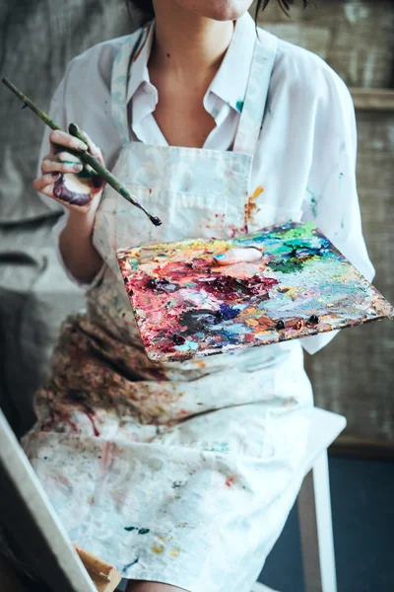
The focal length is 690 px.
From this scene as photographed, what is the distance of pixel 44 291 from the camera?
144cm

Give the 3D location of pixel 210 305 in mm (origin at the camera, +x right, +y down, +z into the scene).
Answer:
(15, 10, 754)

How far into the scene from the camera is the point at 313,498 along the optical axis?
1121 mm

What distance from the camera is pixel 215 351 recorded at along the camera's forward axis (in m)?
0.70

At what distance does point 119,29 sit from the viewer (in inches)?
45.4

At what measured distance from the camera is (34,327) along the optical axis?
1490mm

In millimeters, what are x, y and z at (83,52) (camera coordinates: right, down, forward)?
(-184, -393, 1112)

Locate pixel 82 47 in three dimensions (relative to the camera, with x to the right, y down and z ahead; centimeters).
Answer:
(-20, -42, 117)

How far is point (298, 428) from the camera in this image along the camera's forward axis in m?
1.00

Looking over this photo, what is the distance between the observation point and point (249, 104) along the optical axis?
3.13 ft

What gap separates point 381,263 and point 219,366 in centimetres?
62

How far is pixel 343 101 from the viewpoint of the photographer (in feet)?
3.16

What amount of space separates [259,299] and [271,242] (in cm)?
14

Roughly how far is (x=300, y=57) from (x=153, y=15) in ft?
0.79

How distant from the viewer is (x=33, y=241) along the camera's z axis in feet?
4.48

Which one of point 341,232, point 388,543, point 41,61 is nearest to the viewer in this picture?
point 341,232

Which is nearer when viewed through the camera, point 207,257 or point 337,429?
point 207,257

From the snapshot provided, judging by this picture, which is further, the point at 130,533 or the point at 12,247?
the point at 12,247

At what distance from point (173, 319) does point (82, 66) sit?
53cm

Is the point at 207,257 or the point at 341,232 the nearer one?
the point at 207,257

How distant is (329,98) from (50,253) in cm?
67

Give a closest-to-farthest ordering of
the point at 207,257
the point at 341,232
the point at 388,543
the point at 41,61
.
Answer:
the point at 207,257 < the point at 341,232 < the point at 41,61 < the point at 388,543

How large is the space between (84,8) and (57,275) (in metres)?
0.52
